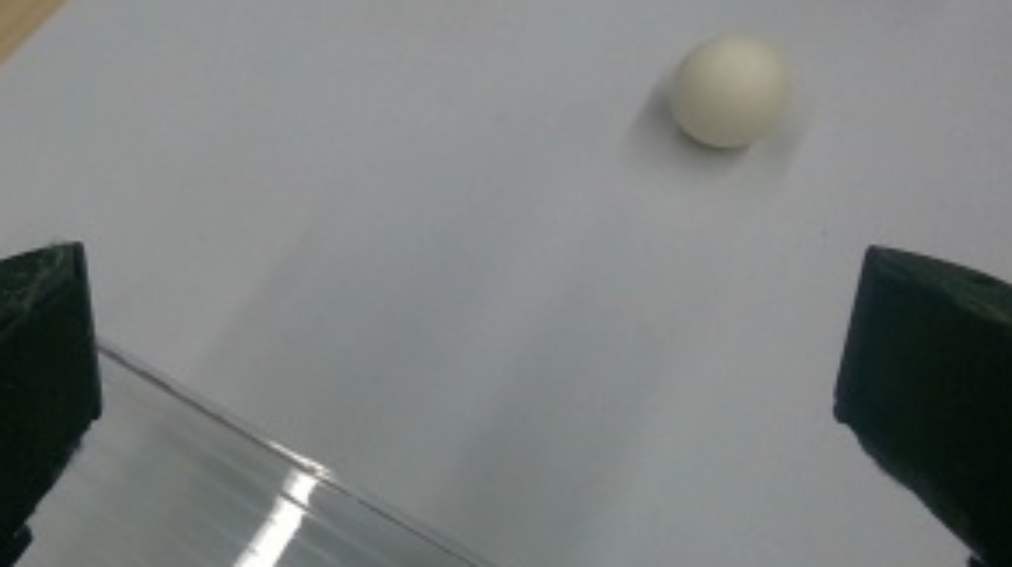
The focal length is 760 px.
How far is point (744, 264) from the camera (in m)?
0.263
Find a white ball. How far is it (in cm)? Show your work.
Location: (730, 85)
Endpoints: (674, 91), (789, 91)
Size in the image = 789 - 674 = 115 px
Physical size ≈ 3.8 cm
Depth = focal length * physical size / size in the image = 760 * 3.8 / 115 = 25.1 cm
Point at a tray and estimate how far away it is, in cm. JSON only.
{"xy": [204, 540], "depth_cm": 24.2}
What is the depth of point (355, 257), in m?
0.292
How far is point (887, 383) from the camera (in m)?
0.070
